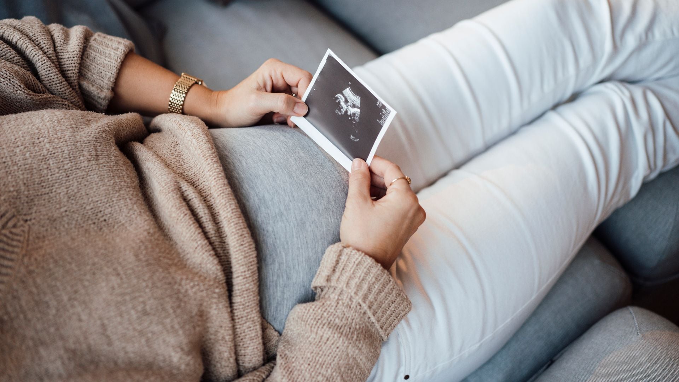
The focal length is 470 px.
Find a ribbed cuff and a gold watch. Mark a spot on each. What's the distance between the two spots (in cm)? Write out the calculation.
Ribbed cuff: at (363, 285), depth ≈ 44.6 cm
Gold watch: at (181, 92), depth ≈ 58.6 cm
Difference in the image plane ≈ 30.3 cm
Depth difference = 58.6 − 44.6 = 14.0 cm
Total distance = √(difference in the image plane² + depth difference²) = √(30.3² + 14.0²) = 33.4 cm
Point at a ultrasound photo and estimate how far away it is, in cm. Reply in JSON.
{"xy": [344, 113], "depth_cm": 53.5}
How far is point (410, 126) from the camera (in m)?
0.62
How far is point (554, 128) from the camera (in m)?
0.63
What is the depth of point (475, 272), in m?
0.53
